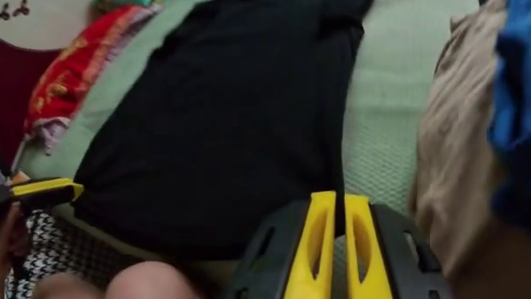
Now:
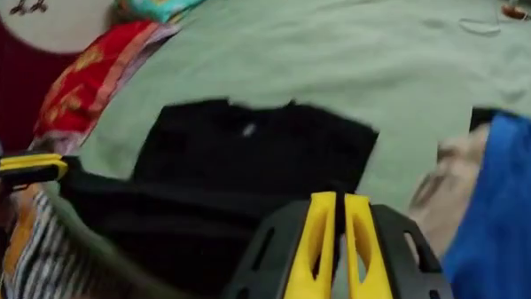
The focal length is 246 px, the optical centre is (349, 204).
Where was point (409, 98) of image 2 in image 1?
[406, 15]
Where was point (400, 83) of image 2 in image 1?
[394, 5]
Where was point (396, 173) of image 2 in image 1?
[405, 74]
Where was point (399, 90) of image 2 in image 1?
[394, 10]
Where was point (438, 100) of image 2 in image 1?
[437, 15]
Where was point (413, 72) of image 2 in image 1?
out of view
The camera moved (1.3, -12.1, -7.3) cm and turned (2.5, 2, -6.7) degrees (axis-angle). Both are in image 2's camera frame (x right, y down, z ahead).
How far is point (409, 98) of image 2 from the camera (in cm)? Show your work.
Match in image 1: (406, 15)
Lens distortion: too large to triangulate
Estimated depth ≈ 51.1 cm
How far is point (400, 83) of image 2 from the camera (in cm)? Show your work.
Match in image 1: (394, 5)
Lens distortion: too large to triangulate
Estimated depth ≈ 53.3 cm
